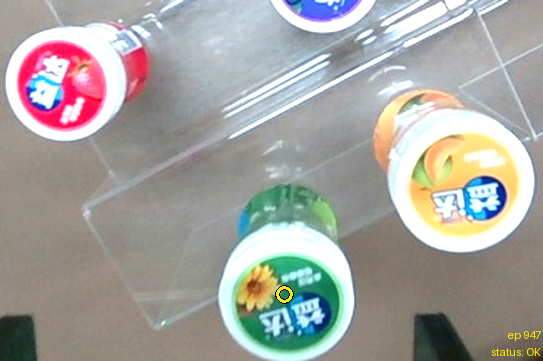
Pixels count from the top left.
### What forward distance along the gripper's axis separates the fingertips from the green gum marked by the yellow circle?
0.099 m.

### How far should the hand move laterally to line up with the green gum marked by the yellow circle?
0.015 m right.

